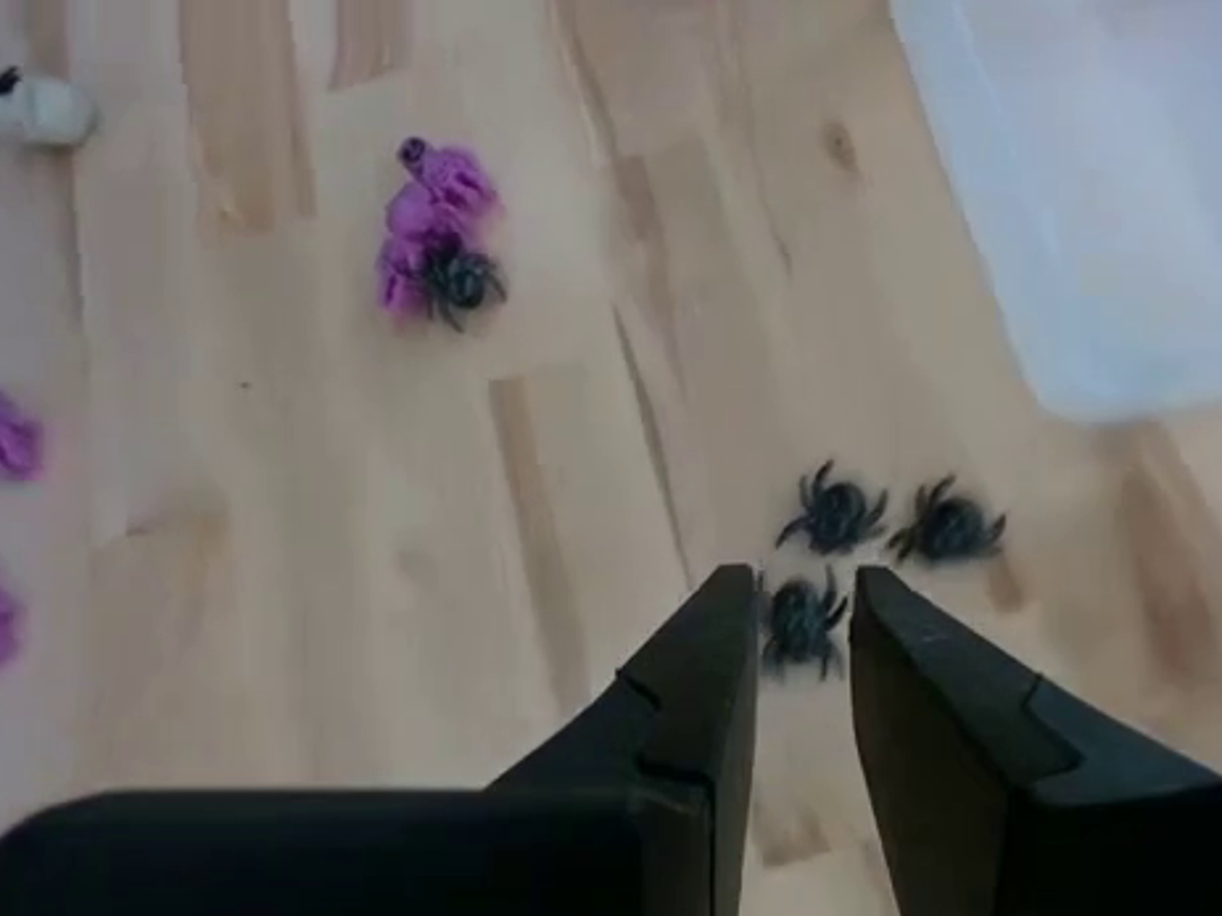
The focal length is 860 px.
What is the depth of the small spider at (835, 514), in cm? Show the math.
Real span ≈ 2.4 cm
Endpoints: (801, 501), (882, 532)
Span in pixels = sqrt((882 - 801)^2 + (532 - 501)^2) = 87 px
Depth = focal length * real span / span in pixels = 860 * 2.4 / 87 = 23.7 cm
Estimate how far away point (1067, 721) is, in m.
0.07
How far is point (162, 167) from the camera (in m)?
0.30
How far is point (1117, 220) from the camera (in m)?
0.25
